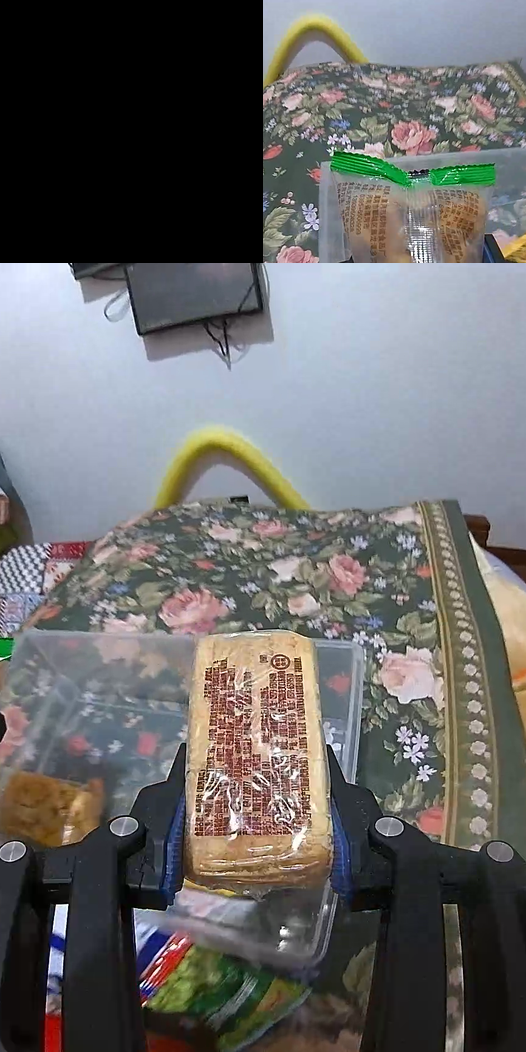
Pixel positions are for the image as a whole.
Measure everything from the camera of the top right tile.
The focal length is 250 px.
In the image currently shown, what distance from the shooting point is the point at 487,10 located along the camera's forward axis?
1232 millimetres

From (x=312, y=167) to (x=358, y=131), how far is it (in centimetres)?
7.4

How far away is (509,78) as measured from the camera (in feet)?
1.59

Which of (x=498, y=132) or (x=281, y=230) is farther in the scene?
(x=498, y=132)

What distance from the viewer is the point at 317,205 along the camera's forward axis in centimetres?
23.1

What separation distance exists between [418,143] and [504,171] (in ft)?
0.41

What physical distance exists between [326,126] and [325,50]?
1.01m

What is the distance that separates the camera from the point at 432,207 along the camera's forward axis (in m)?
0.09

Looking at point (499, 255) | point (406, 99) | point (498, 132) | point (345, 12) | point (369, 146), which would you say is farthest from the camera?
point (345, 12)

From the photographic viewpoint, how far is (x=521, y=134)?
0.34 meters

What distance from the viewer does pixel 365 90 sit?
44.7 centimetres

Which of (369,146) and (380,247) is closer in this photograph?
(380,247)

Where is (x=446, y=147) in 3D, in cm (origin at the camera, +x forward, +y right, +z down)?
(31.8, 6.8, 2.1)

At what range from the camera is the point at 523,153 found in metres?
0.20

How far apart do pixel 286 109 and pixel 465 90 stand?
31.9 cm

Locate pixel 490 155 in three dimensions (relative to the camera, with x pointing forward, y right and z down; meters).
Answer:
(0.196, 0.081, 0.019)

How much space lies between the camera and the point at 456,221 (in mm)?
92
